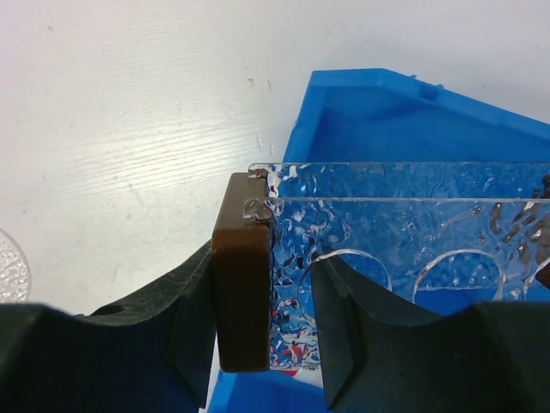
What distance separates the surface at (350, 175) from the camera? 184 millimeters
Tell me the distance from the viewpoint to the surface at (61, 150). 310 millimeters
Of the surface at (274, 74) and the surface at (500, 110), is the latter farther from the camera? no
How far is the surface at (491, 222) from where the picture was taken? 129 millimeters
